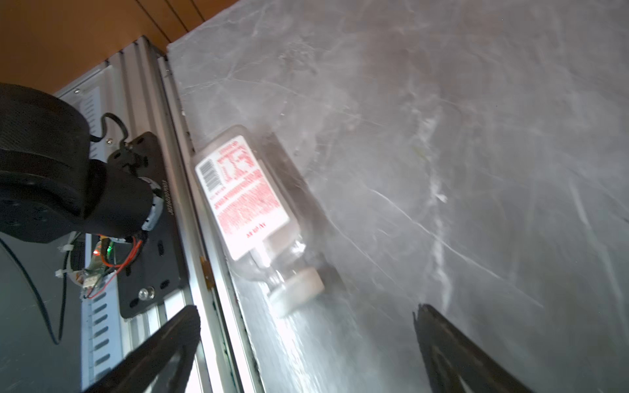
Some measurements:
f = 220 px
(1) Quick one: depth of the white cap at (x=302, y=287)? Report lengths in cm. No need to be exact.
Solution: 15
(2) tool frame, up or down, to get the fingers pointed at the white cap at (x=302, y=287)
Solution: down
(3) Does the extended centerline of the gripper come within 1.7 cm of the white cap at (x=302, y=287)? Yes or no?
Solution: No
